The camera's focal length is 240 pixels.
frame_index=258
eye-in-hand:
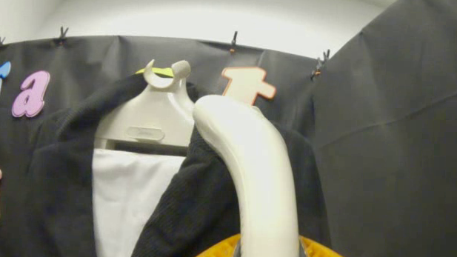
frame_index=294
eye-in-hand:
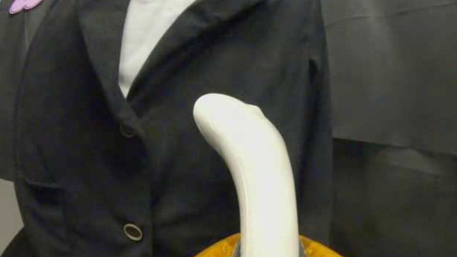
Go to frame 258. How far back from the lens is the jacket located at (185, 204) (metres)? 0.206 meters
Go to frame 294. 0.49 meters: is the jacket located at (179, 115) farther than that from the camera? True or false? False
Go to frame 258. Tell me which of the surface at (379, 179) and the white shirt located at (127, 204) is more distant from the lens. The surface at (379, 179)
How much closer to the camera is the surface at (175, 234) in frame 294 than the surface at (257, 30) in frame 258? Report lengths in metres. 0.755 meters
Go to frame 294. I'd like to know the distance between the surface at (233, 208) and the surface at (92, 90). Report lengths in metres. 0.201 meters
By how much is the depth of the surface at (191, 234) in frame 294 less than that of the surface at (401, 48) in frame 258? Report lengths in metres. 0.186 meters
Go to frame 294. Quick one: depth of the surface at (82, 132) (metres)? 0.203 meters
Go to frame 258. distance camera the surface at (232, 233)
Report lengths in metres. 0.209 meters
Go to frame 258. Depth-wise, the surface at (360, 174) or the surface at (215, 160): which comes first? The surface at (215, 160)
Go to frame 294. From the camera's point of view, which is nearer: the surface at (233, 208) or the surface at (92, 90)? The surface at (92, 90)
